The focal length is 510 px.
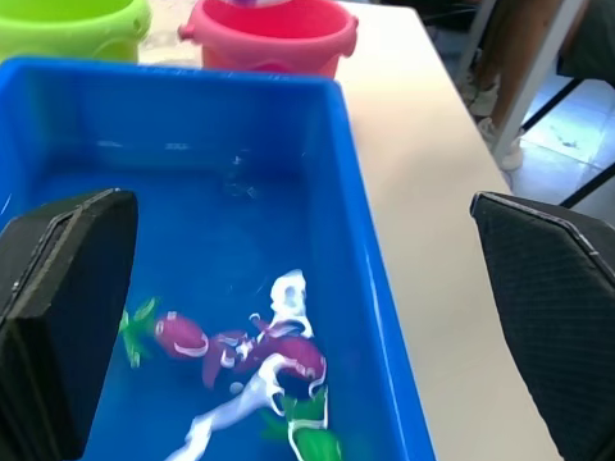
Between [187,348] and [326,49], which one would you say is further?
[326,49]

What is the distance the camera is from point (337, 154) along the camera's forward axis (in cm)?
24.2

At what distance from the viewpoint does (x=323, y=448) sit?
17.7 centimetres

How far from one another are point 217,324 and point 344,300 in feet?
0.210

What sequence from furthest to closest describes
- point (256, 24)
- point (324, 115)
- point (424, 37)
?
point (424, 37), point (256, 24), point (324, 115)

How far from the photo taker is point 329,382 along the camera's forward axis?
20.4 cm

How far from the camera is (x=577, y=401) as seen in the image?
0.071 meters

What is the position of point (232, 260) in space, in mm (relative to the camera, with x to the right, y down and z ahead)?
(-40, 16, 264)

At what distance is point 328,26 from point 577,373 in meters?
0.336

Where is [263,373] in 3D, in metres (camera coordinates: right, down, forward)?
(-0.018, 0.058, 0.202)

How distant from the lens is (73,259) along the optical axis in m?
0.063

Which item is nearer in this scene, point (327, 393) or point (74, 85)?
point (327, 393)

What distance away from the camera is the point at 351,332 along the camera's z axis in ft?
0.611

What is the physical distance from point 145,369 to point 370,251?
10.5 cm

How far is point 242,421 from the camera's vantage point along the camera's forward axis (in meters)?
0.196

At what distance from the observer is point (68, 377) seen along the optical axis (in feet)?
0.204

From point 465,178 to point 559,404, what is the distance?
33.3cm

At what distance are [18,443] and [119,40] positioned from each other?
301 millimetres

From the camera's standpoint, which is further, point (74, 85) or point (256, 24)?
point (256, 24)

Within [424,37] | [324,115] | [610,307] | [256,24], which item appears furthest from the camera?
[424,37]

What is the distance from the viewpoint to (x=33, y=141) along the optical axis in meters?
0.290

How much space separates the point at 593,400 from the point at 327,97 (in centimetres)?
24.2

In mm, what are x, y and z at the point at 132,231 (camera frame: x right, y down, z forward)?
(-33, 0, 93)
